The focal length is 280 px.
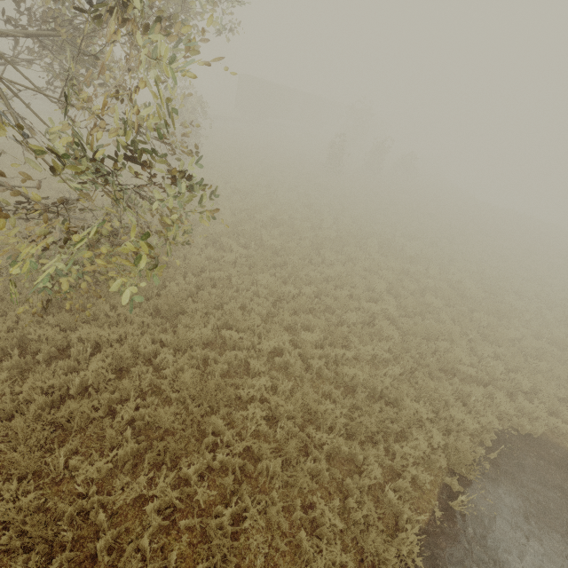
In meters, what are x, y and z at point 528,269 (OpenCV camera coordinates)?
(15.23, -0.91, 17.69)

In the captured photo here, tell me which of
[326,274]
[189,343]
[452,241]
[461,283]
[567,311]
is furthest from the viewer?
[452,241]

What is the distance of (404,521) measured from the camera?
4941mm

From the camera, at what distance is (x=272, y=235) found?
41.8ft

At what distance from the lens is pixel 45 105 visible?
19.7 m

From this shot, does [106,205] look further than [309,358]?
No

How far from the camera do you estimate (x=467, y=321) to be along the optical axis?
33.1 ft

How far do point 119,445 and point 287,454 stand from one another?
2.99 m

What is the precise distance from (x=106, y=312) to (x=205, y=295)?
7.95ft

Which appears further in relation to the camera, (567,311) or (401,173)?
(401,173)

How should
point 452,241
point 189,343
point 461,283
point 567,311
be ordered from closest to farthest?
1. point 189,343
2. point 461,283
3. point 567,311
4. point 452,241

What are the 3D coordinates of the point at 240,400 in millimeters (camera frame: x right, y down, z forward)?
(-968, 2572, 6258)

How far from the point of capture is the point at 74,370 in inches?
231

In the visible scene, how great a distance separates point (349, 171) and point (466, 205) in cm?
1246

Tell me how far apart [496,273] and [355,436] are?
569 inches

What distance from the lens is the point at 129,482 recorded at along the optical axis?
4.63 metres

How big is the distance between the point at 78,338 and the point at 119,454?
9.80 ft

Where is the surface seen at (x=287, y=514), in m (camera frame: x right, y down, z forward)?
(0.07, 3.90, 4.81)

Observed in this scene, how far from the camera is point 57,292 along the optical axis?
4965 millimetres

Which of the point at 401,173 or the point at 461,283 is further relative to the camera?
the point at 401,173

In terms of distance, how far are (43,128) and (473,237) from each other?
92.1ft

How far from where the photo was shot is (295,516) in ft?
15.4

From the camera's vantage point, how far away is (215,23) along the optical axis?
208 inches
